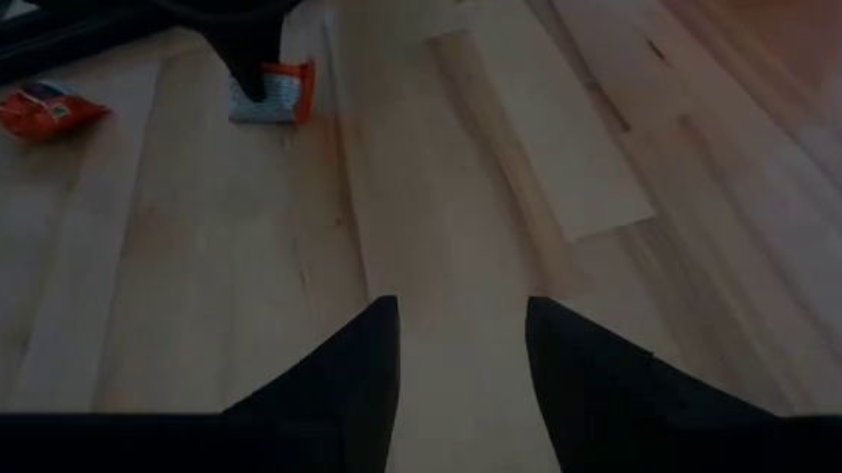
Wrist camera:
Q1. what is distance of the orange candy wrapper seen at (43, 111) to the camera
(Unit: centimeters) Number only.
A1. 32.0

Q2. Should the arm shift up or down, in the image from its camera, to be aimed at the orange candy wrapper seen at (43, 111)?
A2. up

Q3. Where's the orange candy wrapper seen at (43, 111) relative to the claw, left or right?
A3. left

